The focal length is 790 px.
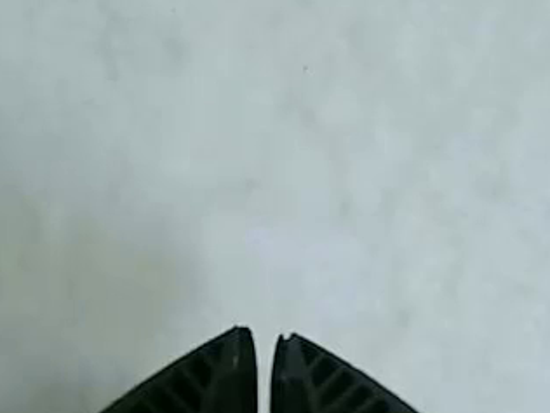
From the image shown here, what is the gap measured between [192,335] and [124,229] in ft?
0.081

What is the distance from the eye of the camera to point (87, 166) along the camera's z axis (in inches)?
5.96

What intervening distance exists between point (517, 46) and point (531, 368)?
0.078 meters

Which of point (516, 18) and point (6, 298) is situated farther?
point (516, 18)

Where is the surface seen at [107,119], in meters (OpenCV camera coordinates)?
(-0.032, -0.017, 0.154)

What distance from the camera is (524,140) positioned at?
0.628 ft

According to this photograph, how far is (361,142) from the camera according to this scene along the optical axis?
0.571 ft

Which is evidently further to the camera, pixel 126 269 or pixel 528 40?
pixel 528 40

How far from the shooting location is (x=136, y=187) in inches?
6.07

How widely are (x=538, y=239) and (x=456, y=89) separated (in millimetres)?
42

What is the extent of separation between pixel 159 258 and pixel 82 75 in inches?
1.48

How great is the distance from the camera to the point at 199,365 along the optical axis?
12.1cm

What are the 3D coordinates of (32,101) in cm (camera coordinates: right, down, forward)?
(-4.5, -1.9, 14.9)

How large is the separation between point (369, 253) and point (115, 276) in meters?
0.056

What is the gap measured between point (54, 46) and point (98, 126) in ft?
0.054

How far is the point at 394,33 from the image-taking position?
18.0 centimetres

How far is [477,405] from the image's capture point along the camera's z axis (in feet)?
0.588

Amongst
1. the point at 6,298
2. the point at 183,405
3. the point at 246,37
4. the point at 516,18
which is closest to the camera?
the point at 183,405

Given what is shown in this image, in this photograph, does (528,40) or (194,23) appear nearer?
(194,23)

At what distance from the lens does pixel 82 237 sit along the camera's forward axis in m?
0.149

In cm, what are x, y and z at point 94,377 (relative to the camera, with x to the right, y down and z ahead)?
(-3.4, 3.2, 14.7)

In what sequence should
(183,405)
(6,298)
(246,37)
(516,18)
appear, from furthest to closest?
1. (516,18)
2. (246,37)
3. (6,298)
4. (183,405)

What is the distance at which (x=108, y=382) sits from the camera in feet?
0.486
